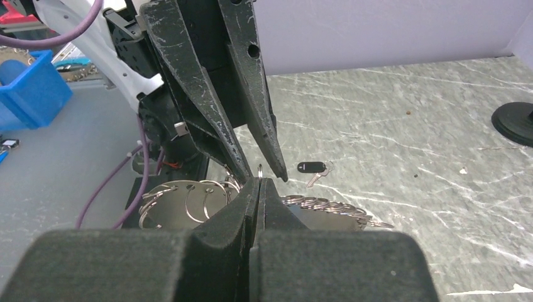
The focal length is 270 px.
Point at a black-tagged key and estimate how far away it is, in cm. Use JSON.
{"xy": [308, 167], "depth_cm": 47.8}
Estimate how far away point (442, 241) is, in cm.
37.4
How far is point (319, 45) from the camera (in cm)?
66.9
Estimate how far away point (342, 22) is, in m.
0.627
